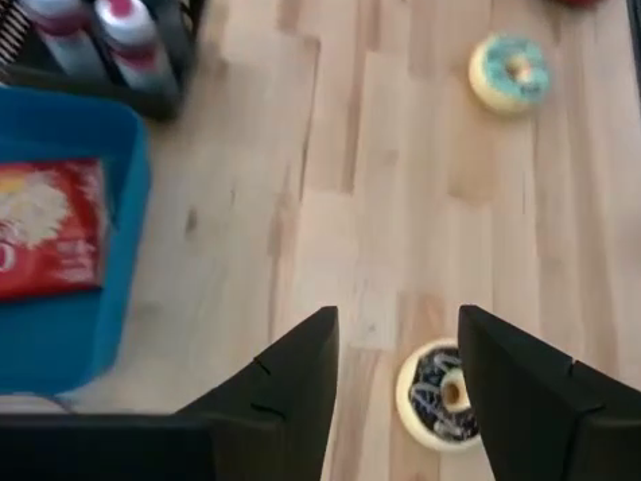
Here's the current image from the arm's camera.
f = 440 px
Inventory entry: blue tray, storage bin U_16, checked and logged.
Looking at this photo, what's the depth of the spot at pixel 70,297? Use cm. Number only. 32.8
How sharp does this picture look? Rather soft and blurry
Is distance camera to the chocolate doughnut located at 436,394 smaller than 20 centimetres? No
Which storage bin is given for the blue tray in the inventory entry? The entry gives storage bin U_16.
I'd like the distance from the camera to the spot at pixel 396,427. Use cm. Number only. 33.0
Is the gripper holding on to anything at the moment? The dark-topped doughnut sits between the gripper's open jaws, but it doesn't clearly appear to be gripped.
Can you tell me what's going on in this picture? A black two-jawed gripper is over a wooden surface with two iced doughnuts, a blue tray holding a red packet, and a dark container of bottles.
